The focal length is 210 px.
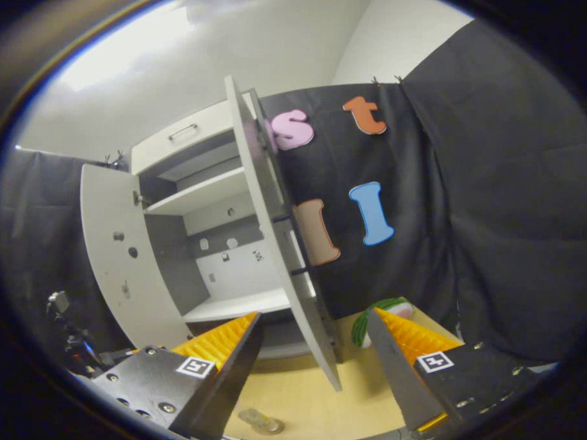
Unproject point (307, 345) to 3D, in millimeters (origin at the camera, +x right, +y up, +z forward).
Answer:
(38, -509, 613)

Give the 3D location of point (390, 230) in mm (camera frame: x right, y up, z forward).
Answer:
(453, -56, 894)

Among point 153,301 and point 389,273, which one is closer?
point 153,301

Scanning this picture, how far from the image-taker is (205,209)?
844 millimetres

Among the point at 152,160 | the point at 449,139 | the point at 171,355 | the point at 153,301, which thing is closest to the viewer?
the point at 171,355

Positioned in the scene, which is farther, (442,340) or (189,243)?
(189,243)

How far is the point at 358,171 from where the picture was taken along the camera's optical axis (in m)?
0.900

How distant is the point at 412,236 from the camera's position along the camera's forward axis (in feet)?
2.860

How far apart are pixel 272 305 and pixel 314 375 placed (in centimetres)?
34.2

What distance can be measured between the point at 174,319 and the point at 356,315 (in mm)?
823

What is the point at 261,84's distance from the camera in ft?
6.632

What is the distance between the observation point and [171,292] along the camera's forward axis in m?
0.581

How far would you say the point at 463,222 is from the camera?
767 mm

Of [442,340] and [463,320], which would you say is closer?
[442,340]

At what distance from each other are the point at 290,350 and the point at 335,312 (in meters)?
0.384

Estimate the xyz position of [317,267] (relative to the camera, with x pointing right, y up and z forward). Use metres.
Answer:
(0.110, -0.242, 0.911)

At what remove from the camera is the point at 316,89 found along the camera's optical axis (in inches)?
36.63

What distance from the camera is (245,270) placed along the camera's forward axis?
0.829 meters

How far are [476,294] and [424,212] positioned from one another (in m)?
0.619

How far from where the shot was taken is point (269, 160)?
568 mm

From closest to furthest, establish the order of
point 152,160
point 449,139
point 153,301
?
point 153,301 < point 152,160 < point 449,139

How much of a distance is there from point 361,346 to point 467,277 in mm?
739

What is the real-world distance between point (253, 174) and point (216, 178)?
329 mm
